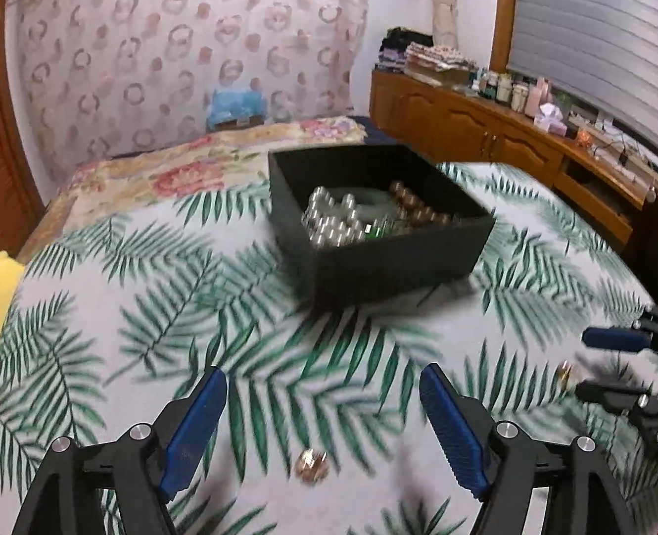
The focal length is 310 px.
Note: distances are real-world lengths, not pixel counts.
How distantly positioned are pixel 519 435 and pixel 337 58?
2.214m

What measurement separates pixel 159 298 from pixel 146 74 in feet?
6.325

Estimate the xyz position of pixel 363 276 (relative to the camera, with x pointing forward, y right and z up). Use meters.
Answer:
(0.173, 0.020, -0.005)

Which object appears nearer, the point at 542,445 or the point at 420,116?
the point at 542,445

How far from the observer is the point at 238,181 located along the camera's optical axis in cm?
91.1

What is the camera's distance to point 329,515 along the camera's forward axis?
0.342 feet

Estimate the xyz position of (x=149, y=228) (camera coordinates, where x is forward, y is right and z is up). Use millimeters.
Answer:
(246, -166, 39)

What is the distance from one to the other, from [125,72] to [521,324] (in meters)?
2.119

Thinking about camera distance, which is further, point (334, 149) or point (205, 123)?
point (205, 123)

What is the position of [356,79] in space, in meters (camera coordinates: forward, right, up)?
(1.904, 0.201, 1.365)

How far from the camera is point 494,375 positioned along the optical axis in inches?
6.29

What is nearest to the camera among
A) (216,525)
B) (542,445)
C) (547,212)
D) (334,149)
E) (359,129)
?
(542,445)

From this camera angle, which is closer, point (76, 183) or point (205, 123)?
point (76, 183)

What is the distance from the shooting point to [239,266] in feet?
0.708

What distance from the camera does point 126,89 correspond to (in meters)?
1.320

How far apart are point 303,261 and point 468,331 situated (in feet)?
0.383

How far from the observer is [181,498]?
0.101 metres

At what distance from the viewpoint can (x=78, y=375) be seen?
0.453ft

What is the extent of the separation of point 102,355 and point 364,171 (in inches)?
10.04

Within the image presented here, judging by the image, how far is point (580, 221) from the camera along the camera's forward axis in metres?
0.314

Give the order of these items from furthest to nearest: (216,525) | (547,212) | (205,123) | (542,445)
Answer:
1. (205,123)
2. (547,212)
3. (216,525)
4. (542,445)

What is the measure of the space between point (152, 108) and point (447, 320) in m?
2.036

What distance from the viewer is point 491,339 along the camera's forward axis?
0.588ft
